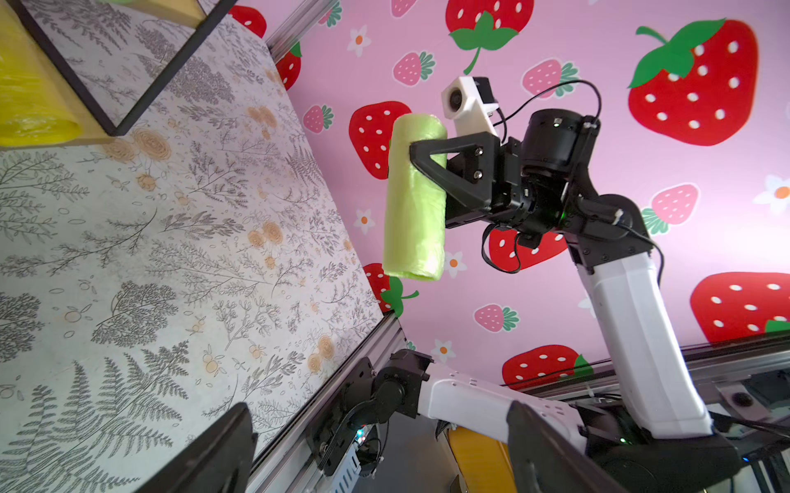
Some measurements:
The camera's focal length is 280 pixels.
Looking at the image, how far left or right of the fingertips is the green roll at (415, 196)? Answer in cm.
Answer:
2.6 centimeters right
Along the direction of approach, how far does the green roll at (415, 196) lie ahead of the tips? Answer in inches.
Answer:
6.7 inches
